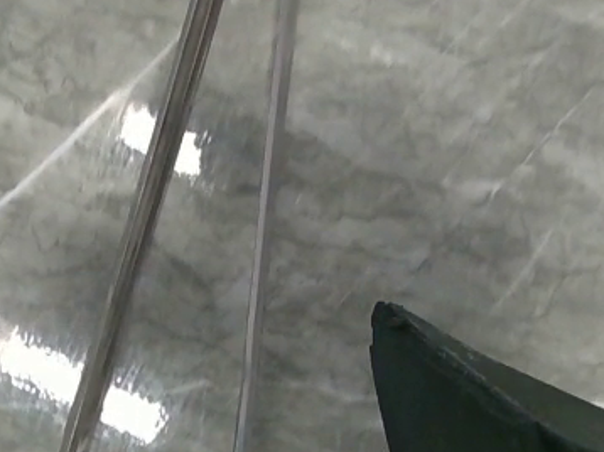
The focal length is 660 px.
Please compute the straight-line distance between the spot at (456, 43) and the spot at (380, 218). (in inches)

2.2 in

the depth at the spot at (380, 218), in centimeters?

20.3 cm

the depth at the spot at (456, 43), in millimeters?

201 mm

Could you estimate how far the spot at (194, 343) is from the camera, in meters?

0.202 m

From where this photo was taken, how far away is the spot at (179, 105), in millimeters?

195 mm

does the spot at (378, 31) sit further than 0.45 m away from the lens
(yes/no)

no

